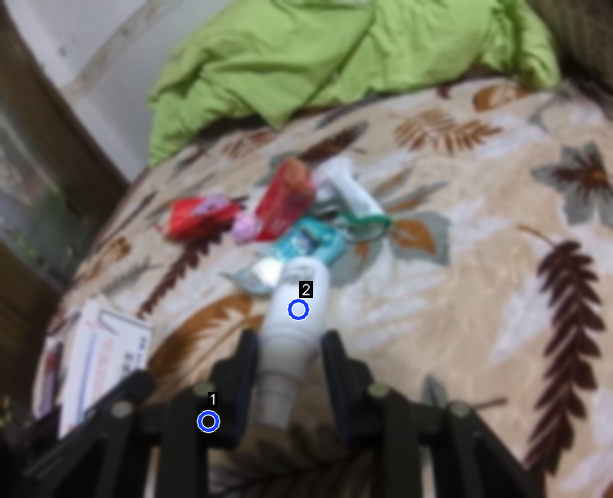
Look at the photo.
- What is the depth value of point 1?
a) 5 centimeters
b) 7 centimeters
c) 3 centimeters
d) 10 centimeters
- b)
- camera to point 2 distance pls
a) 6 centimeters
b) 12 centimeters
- b)
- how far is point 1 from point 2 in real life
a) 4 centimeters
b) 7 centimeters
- b)
